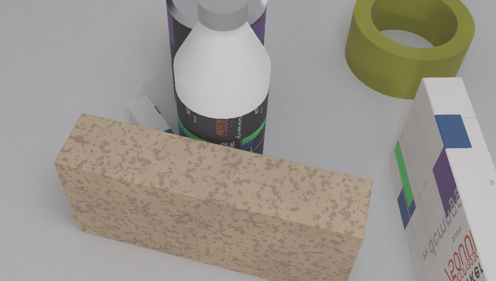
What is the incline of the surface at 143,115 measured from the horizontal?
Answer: 0 degrees
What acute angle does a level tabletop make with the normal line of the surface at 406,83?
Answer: 0 degrees
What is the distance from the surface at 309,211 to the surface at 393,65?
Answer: 201 mm
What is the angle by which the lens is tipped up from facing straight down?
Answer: 38 degrees
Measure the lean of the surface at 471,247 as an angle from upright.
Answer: 0 degrees
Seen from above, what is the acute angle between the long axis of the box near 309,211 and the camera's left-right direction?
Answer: 15 degrees
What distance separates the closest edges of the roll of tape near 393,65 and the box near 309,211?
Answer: 157 mm
